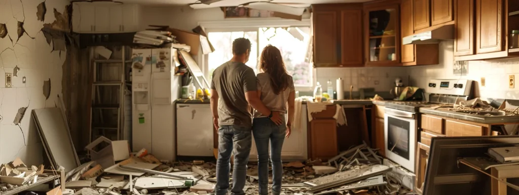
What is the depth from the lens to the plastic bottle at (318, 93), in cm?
490.2
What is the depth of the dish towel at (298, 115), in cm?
453.5
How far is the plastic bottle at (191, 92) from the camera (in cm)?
498.4
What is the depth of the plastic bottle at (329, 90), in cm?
498.4
